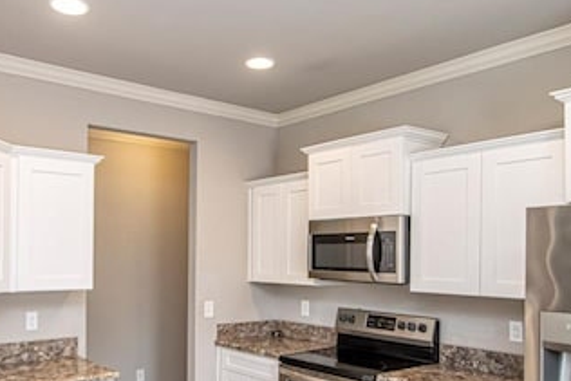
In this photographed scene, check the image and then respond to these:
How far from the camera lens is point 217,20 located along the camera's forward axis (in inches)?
113

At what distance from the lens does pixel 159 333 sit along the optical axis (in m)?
5.39

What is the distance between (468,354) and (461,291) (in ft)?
1.59

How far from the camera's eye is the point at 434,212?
3267mm

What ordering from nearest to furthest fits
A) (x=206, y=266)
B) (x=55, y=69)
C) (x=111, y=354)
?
(x=55, y=69) → (x=206, y=266) → (x=111, y=354)

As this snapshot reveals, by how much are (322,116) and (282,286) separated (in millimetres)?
1411

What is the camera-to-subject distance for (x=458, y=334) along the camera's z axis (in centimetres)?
336

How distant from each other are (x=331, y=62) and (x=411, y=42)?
0.49m

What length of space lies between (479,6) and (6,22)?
2354mm

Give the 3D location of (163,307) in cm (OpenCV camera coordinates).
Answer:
(-129, 124, 545)

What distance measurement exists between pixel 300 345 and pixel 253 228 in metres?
1.02

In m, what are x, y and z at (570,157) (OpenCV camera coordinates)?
(1.21, -0.12, 2.58)

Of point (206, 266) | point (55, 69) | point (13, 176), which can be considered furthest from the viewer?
point (206, 266)

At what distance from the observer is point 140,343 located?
5216 millimetres

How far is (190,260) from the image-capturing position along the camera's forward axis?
416cm

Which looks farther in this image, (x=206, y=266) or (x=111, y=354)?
(x=111, y=354)

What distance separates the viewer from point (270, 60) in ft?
11.3

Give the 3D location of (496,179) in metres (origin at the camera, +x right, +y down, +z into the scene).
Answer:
(1.08, -0.04, 3.04)

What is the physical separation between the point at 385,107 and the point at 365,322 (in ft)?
4.99

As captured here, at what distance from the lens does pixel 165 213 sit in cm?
556

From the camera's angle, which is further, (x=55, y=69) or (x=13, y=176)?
(x=55, y=69)

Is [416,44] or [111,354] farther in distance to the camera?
[111,354]

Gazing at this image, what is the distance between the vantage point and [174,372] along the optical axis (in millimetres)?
5468
